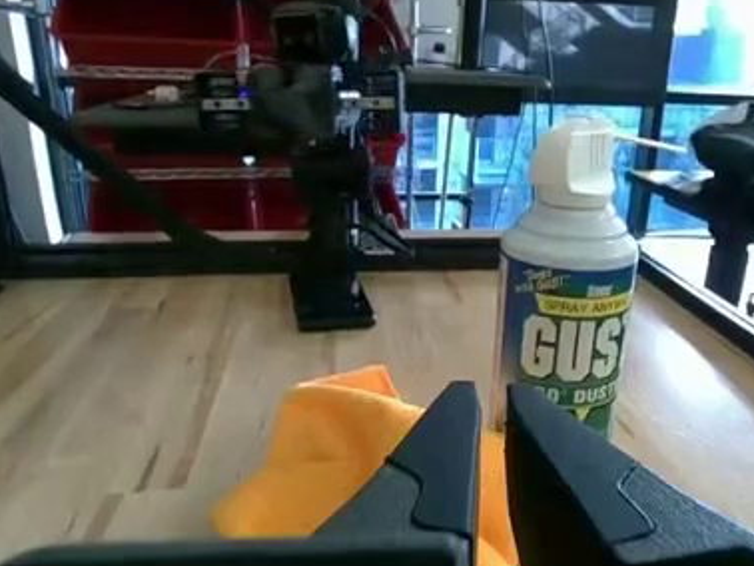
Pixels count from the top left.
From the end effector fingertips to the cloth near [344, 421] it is 0.236 metres.
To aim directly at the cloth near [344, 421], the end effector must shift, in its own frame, down.
